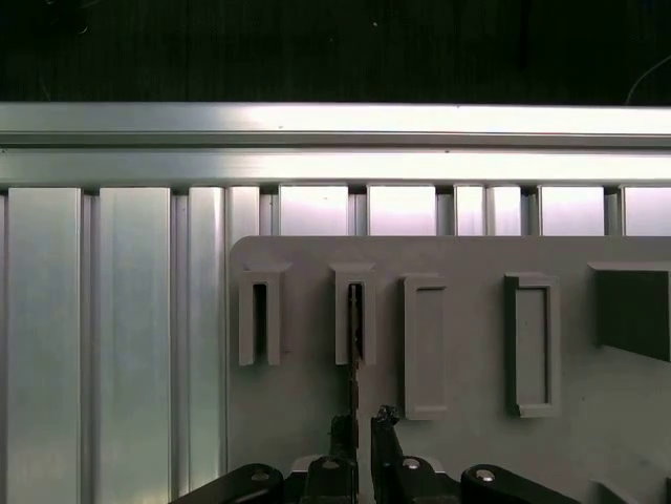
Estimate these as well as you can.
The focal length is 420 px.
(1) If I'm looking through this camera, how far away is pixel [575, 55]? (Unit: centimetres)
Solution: Around 102.9 cm
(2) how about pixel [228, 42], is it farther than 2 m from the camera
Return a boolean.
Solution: False
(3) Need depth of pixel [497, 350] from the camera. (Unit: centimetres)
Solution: Around 18.1 cm
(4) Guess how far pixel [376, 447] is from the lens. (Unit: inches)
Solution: Around 5.4 in
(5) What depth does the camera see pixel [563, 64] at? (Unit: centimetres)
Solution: Around 102.7 cm
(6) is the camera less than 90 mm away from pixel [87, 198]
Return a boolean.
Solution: False
